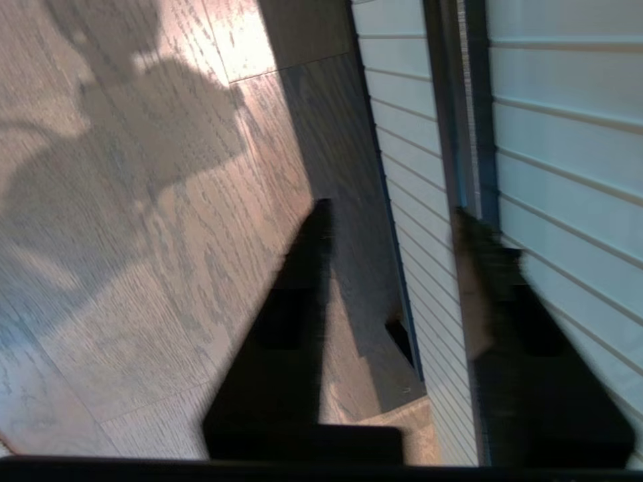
Pixel (3, 236) nearer to the lens than the handle at (459, 100)? (Y/N) Answer: N
For this image, determine the depth of pixel (104, 406). Give it in m. A rough figure will do. Answer: 0.50 m
how far the handle at (459, 100) from pixel (104, 406)
Give it in m. A rough figure will do. Answer: 0.50 m
which one closer to camera, pixel (631, 291) or pixel (419, 140)? Answer: pixel (631, 291)
What distance is pixel (424, 159) from the camera at, in m? A rough figure will do. Answer: 0.25 m
